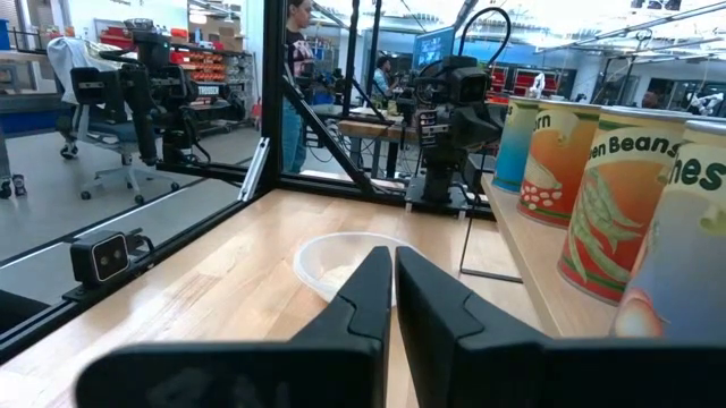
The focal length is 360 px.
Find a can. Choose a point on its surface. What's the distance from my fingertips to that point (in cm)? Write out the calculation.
Where the fingertips would meet: at (396, 265), depth ≈ 10.9 cm
Can: at (565, 120), depth ≈ 28.3 cm
Ahead = object depth - fingertip depth = 28.3 - 10.9 = 17.4 cm
Right of the fingertips ≈ 15.0 cm
Down from the fingertips ≈ -8.4 cm
Total distance = √(ahead² + right² + down²) = √(17.4² + 15.0² + (-8.4)²) = 24.5 cm
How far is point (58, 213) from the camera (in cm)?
246.2
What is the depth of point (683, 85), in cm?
407.2
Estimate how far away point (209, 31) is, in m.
4.742
